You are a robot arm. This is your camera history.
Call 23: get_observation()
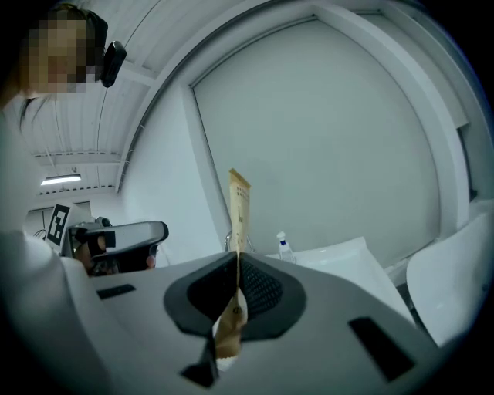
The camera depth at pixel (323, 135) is 501mm.
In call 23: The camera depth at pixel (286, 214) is 637mm.
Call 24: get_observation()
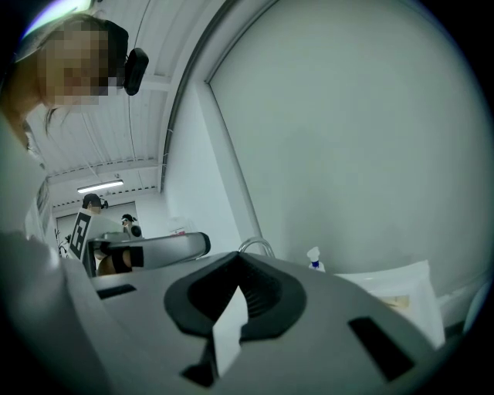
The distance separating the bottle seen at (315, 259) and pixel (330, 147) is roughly 400mm.
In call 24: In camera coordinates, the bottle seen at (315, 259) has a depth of 280mm.
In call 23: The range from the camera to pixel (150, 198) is 1169mm.
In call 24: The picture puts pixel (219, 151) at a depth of 723mm.
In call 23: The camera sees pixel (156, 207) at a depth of 1101mm.
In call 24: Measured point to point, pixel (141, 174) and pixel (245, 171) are 3081mm apart.
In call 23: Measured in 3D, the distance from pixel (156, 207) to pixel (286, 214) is 1302mm.
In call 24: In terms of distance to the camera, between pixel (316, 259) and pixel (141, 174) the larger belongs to pixel (141, 174).
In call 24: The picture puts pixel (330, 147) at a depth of 365mm.
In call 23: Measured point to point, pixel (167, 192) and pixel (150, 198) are 501mm apart.
